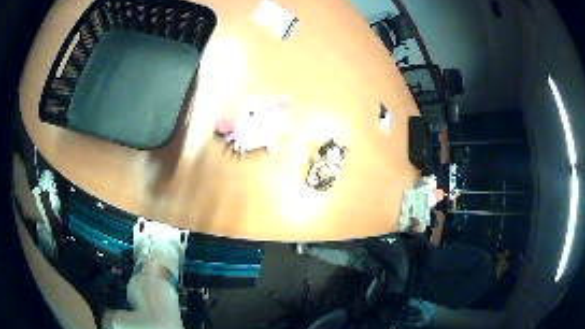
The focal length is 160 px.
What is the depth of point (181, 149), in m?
0.306
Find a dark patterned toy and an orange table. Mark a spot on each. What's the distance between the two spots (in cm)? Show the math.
Dark patterned toy: at (325, 164), depth ≈ 50.4 cm
Orange table: at (261, 198), depth ≈ 42.3 cm
Gap in the image plane ≈ 20.8 cm
Depth gap = 50.4 - 42.3 = 8.1 cm
Distance = √(gap in the image plane² + depth gap²) = √(20.8² + 8.1²) = 22.3 cm
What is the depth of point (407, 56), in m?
1.391
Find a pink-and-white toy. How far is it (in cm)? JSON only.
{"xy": [250, 125], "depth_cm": 32.4}
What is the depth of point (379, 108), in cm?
84.8
